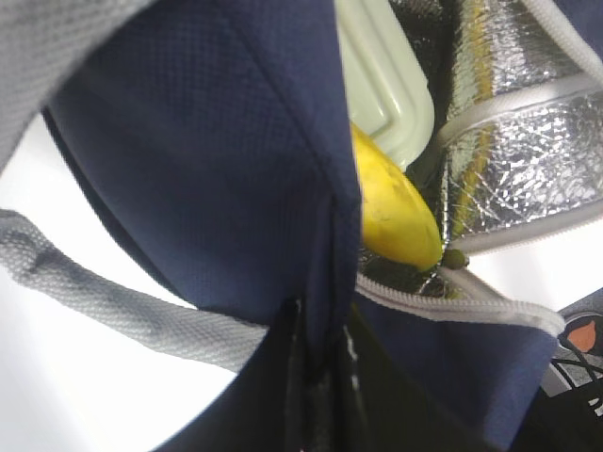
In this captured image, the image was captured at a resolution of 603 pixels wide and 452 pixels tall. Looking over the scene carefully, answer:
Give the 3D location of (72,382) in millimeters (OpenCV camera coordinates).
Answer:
(-156, 117, 319)

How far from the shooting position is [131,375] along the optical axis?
12.88 inches

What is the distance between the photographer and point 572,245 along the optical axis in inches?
15.26

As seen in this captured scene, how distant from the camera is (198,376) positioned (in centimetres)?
33.9

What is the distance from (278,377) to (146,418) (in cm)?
30.3

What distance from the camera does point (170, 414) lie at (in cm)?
34.1

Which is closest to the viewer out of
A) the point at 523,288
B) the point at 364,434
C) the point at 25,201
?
the point at 364,434

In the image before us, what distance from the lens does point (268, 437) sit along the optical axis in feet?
0.208

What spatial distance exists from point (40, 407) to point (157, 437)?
0.083 meters

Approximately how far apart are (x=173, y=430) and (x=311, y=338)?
291 mm

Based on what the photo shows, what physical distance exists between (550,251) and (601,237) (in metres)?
0.049

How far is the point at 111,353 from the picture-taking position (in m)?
0.321

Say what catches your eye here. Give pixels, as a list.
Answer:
- banana (392, 212)
- lunch box (381, 70)

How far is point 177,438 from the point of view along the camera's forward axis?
0.064 meters

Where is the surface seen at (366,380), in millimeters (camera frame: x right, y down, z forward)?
(11, 29, 80)

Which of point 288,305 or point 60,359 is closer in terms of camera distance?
point 288,305

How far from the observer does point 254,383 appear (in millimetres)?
79

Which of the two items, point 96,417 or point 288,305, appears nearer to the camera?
point 288,305
